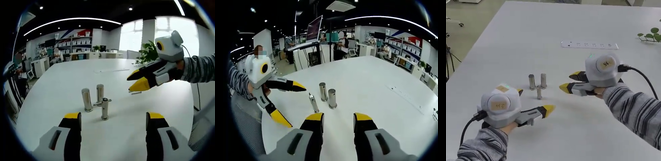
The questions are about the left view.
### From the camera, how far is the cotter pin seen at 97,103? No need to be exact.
Roughly 20 centimetres from the viewpoint.

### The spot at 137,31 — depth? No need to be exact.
That's 268 centimetres.

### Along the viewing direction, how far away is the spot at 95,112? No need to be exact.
It's 18 centimetres away.

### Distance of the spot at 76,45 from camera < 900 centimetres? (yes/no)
yes

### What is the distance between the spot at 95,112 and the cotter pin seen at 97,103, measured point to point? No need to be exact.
Just about 3 centimetres.

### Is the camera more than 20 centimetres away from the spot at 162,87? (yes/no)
yes

